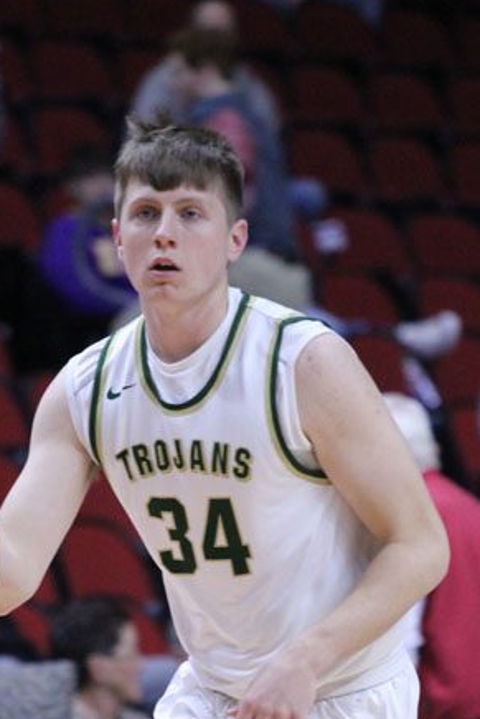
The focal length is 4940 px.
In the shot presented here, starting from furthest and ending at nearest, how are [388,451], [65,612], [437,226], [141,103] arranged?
[437,226]
[141,103]
[65,612]
[388,451]

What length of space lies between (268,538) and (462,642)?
4.30m

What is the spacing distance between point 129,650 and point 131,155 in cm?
547

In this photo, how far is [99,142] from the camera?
23898mm

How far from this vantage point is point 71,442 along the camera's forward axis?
930 cm

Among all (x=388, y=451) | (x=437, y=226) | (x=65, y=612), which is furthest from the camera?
(x=437, y=226)

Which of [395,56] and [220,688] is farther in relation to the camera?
[395,56]

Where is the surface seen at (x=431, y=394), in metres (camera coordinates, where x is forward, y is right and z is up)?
(20.75, 0.80, -0.15)

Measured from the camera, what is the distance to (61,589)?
720 inches

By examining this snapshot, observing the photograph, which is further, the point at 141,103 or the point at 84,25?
the point at 84,25

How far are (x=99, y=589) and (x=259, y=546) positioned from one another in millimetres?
9567

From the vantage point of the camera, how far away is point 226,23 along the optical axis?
2230cm

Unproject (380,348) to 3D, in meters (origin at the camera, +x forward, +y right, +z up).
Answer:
(20.88, 0.59, 0.05)

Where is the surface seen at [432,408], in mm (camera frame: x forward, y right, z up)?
(20628, 806, -203)

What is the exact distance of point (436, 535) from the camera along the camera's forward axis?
28.9 feet

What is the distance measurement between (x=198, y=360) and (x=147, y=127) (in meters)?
0.47

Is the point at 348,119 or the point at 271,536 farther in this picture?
the point at 348,119

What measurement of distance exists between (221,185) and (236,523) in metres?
0.62

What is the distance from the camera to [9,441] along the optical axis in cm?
1926

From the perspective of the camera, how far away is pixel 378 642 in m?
8.96

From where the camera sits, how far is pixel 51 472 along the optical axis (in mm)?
9223

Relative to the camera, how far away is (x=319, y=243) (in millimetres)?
23845

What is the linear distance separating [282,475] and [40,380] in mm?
11600
